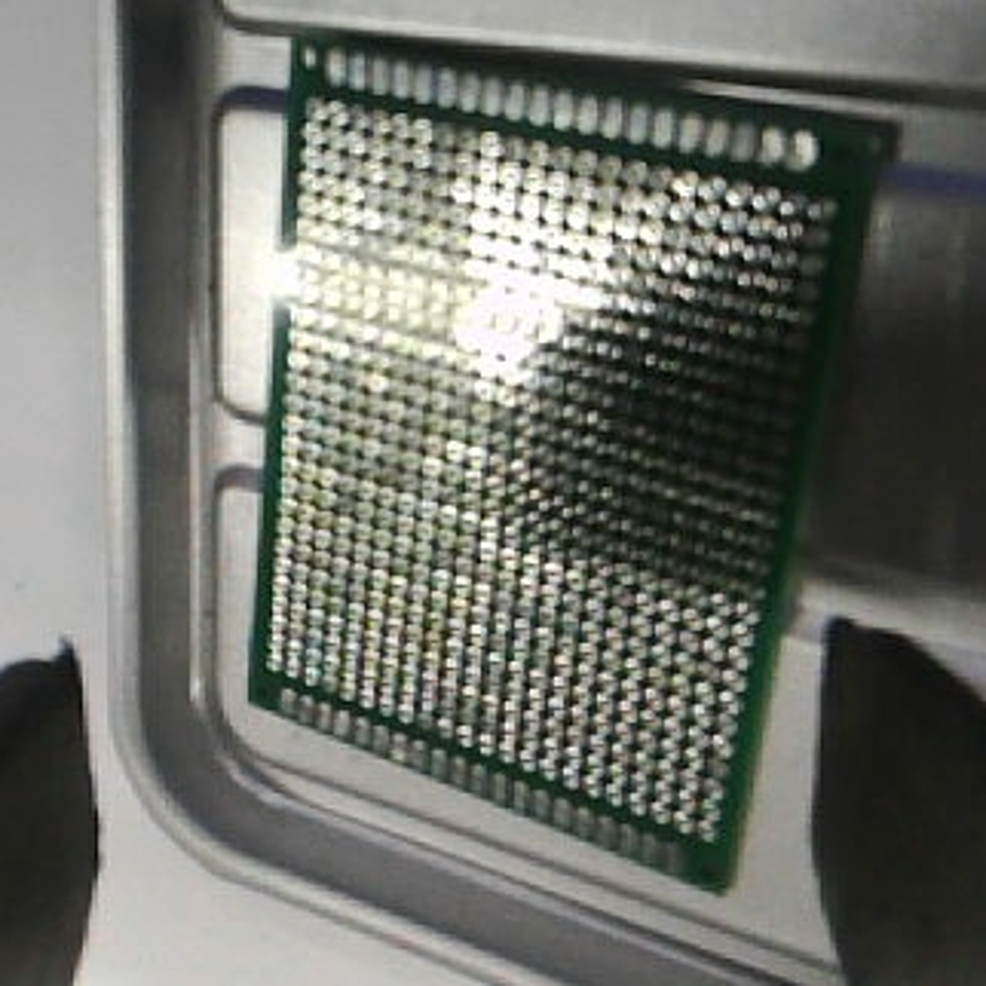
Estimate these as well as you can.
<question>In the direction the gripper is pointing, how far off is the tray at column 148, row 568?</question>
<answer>0.062 metres</answer>
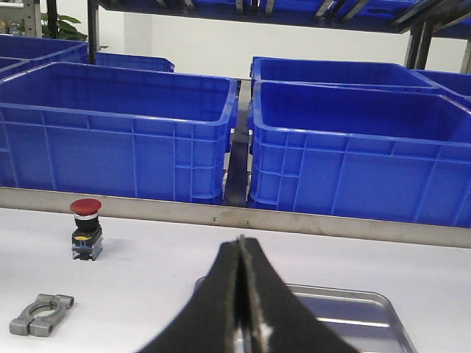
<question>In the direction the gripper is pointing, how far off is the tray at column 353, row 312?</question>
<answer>0.240 metres</answer>
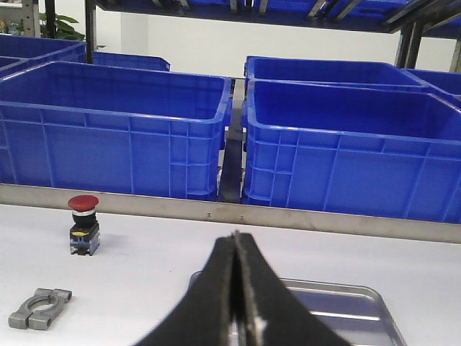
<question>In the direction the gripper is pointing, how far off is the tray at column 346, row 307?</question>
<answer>0.240 metres</answer>
